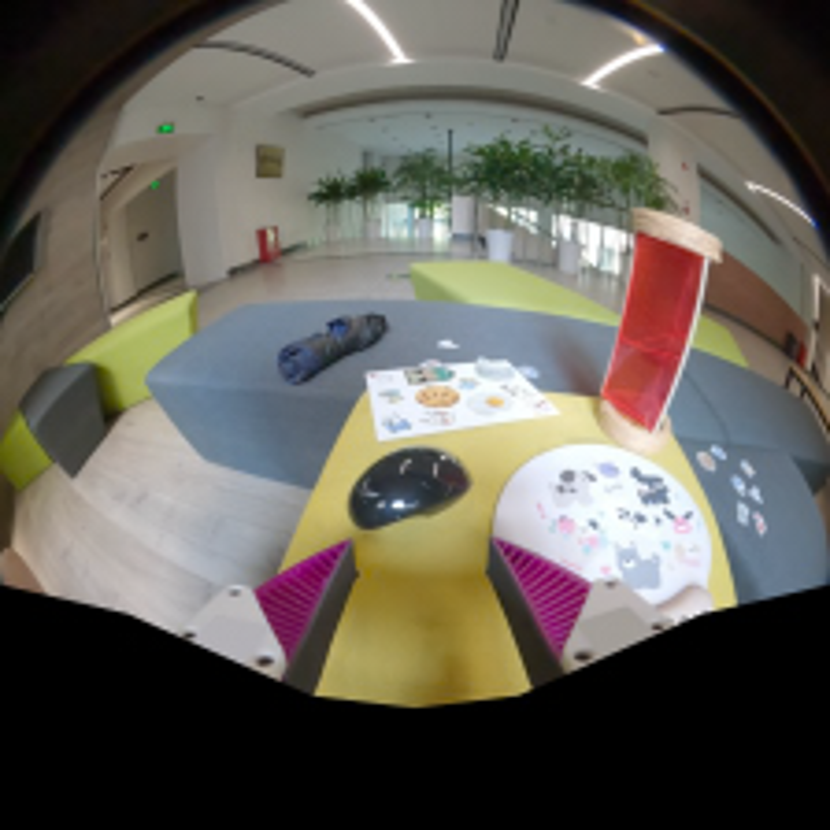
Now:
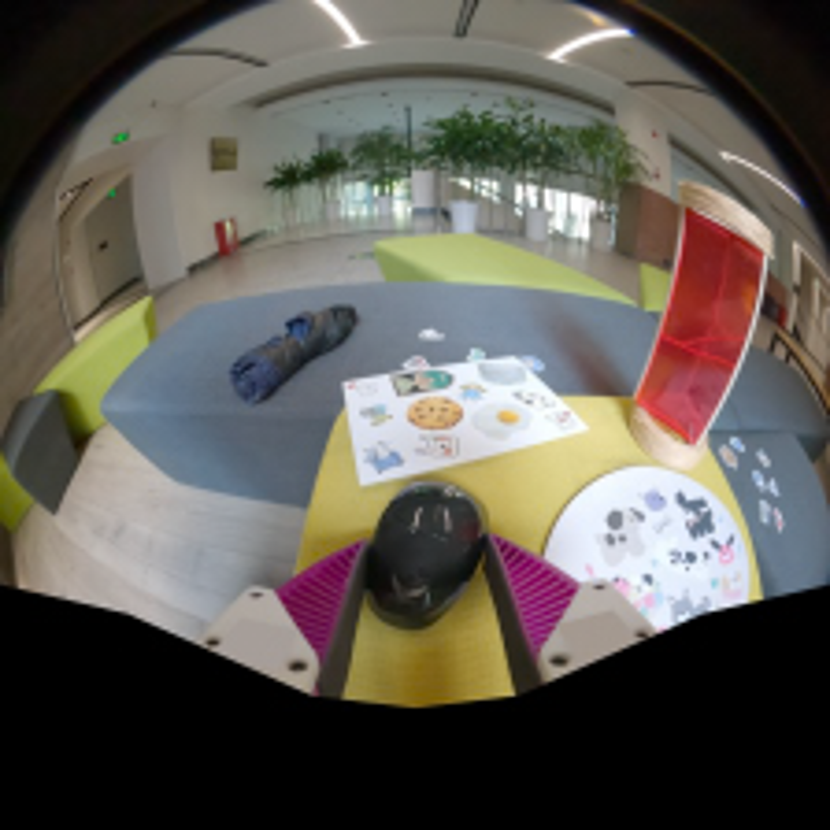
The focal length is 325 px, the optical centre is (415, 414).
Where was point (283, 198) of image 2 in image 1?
[326, 212]
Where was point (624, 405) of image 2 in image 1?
[596, 401]
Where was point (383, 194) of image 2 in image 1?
[424, 217]
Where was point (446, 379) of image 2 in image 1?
[448, 374]
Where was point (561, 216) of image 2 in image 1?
[594, 250]
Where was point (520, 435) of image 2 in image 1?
[502, 414]
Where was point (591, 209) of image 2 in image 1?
[621, 243]
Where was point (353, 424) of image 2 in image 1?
[374, 401]
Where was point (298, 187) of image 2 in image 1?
[341, 202]
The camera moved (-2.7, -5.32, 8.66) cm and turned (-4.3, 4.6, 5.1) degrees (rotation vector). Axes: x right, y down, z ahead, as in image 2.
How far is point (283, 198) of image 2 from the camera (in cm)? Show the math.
Same point in image 1: (326, 212)
Lens distortion: too large to triangulate
Estimated depth ≈ 451.0 cm
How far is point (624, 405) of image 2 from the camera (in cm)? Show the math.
Same point in image 1: (596, 401)
Lens distortion: too large to triangulate
Estimated depth ≈ 29.9 cm
